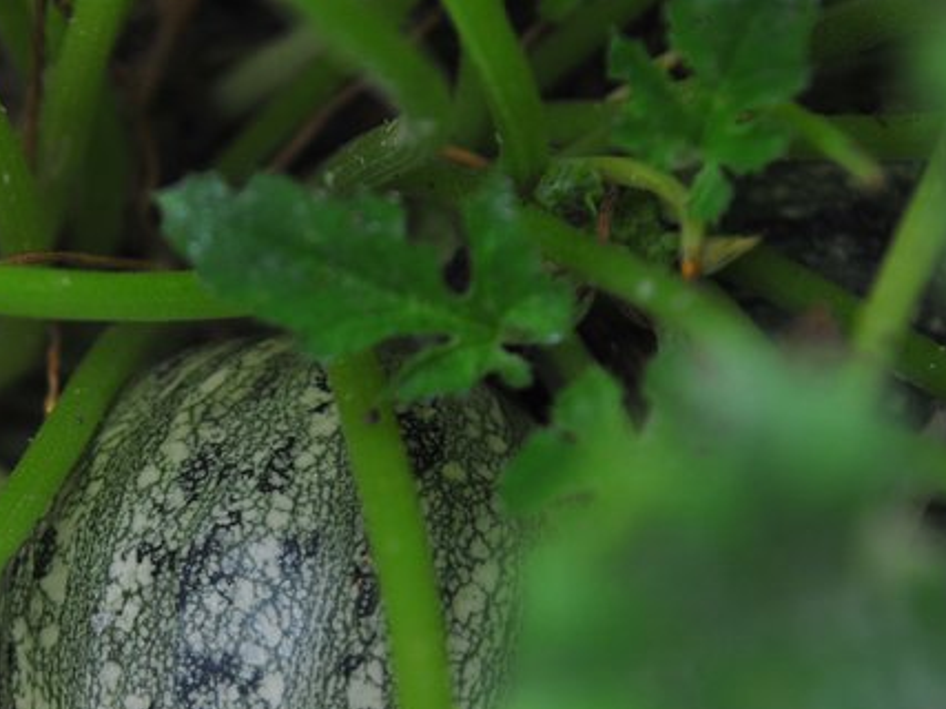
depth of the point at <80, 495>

roughly 0.881 metres

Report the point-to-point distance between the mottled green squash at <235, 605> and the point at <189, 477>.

roughly 0.047 metres

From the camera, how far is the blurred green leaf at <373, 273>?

roughly 0.740 metres

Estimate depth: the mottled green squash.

roughly 0.835 metres

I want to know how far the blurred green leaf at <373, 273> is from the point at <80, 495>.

roughly 0.174 metres

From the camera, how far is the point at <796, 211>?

roughly 0.962 metres

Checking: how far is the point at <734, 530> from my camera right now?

roughly 0.592 metres

